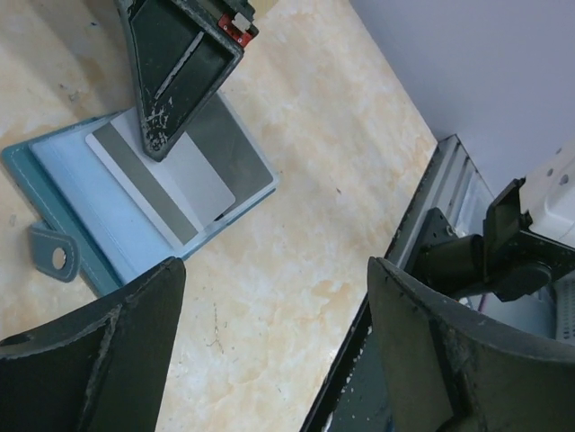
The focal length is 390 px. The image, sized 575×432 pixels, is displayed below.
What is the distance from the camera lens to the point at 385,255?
1.378 feet

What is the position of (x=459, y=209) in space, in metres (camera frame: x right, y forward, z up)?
(0.251, 0.575, 0.010)

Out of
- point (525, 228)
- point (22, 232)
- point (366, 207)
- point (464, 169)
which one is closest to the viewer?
point (22, 232)

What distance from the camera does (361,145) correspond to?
17.69 inches

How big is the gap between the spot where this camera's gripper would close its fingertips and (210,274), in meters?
0.124

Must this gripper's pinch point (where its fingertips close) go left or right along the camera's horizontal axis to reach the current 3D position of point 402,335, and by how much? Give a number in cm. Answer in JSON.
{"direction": "right", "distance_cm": 3.7}

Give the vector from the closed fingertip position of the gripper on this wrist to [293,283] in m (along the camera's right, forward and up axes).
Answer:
(0.010, 0.161, -0.035)

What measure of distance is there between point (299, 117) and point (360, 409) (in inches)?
10.54

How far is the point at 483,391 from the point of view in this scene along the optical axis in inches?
2.65

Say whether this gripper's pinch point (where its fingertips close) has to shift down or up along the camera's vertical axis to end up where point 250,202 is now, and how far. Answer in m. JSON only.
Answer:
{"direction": "up", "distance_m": 0.030}

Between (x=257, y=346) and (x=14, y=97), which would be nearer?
(x=14, y=97)

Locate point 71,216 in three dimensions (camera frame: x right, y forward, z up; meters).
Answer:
(-0.117, 0.205, 0.000)

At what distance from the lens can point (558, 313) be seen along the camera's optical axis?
27.13 inches

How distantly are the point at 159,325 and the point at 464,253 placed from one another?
0.354 metres

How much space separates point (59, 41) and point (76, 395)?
246 millimetres

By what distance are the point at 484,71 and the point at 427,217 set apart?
268 mm

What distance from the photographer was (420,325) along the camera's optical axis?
9.5cm

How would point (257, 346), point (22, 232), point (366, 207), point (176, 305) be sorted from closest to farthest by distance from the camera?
point (176, 305)
point (22, 232)
point (257, 346)
point (366, 207)

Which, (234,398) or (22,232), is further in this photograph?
(234,398)

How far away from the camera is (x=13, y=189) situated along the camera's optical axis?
0.644 feet

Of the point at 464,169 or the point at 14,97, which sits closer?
the point at 14,97

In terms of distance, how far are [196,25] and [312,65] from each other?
24.9cm

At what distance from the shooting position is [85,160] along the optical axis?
215 mm

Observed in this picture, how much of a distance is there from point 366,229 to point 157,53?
266 millimetres

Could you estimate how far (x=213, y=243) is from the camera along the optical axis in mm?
271

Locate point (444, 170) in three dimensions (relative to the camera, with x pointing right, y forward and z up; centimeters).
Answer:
(23.4, 58.7, 6.8)

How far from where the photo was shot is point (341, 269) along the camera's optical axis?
1.170ft
